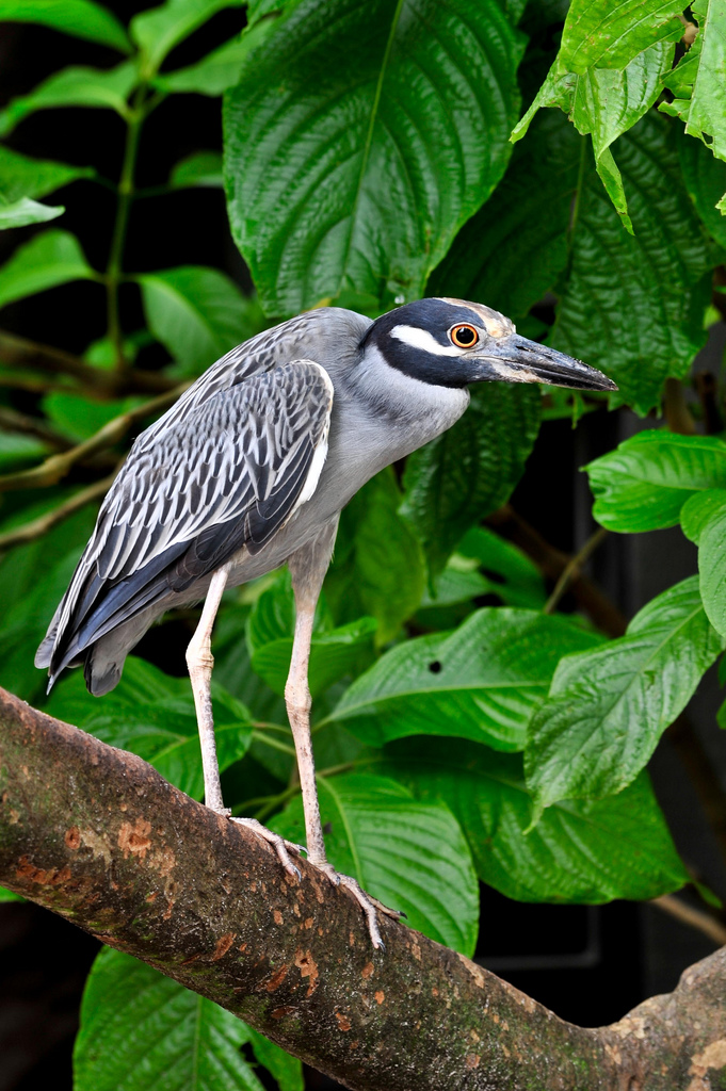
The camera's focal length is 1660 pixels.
What's the camera depth reading for the green leaf at <561, 832>? Report lengths in inches. Reply in plain English.
The camera sees the green leaf at <561, 832> at a depth of 45.2 inches.

Tell me how far into the scene the bird sits, measured from the camera. Report lengths in inches. Reply in plain English.
Measured from the camera, the bird is 40.5 inches away.

How much distance separates the camera from pixel <392, 405>? Report lengths in inches. Reply in plain English.
Looking through the camera, pixel <392, 405> is about 40.7 inches away.

